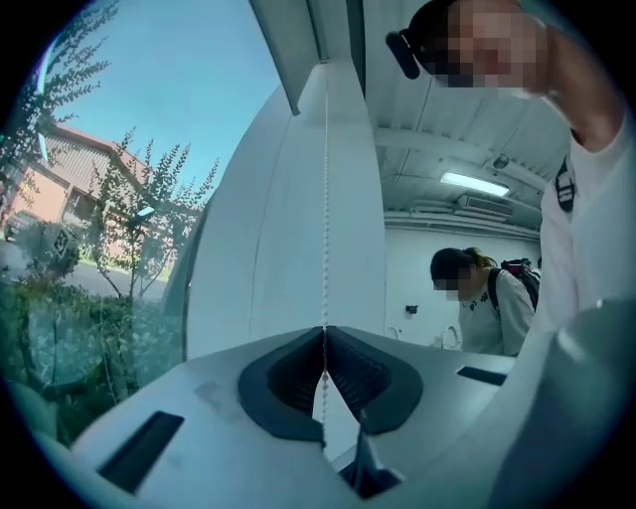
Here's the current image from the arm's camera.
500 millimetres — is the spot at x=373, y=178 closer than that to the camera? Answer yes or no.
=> Yes.
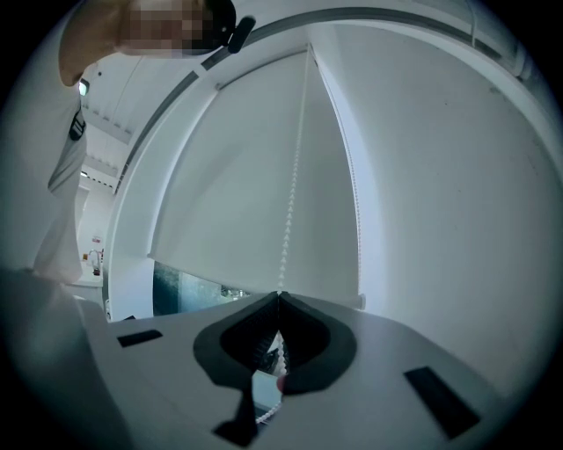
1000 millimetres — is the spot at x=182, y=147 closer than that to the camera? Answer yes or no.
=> Yes.
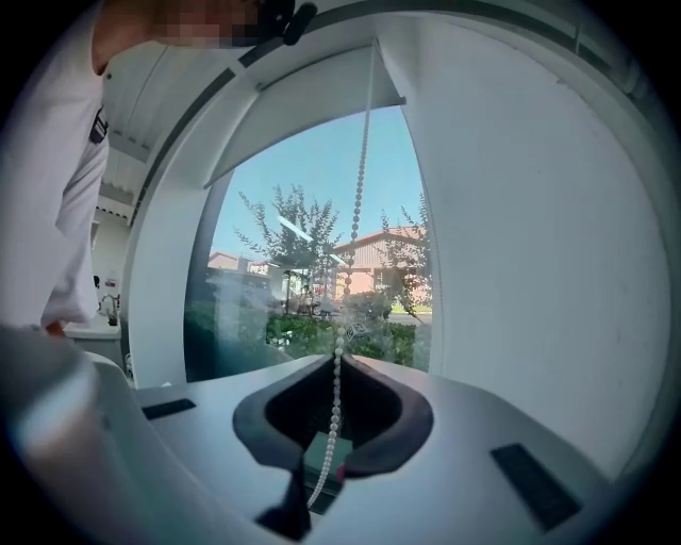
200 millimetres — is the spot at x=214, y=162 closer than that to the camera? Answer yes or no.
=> No.
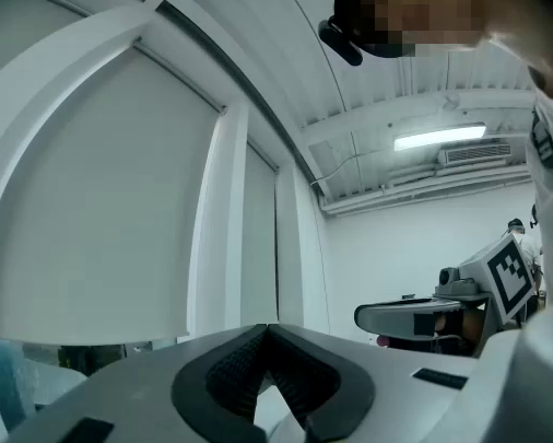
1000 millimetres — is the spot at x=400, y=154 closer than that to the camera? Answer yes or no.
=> No.
